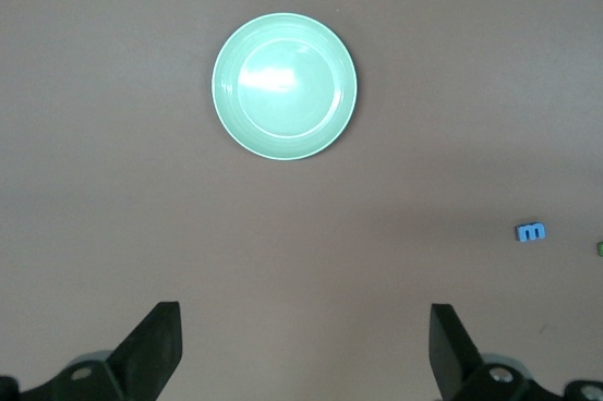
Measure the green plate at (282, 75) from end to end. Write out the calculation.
Physical span: about 19.9 cm
Endpoints: (284, 13), (284, 159)
Span in the image = 159 - 13 = 146 px
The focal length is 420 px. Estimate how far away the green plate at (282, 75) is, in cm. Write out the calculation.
Distance = focal length * physical span / span in the image = 420 * 19.9 / 146 = 57.2 cm
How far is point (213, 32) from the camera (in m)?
0.595
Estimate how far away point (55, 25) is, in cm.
59.8
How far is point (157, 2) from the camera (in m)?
0.591
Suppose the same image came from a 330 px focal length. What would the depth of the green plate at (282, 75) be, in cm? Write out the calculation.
Distance = focal length * physical span / span in the image = 330 * 19.9 / 146 = 45.0 cm
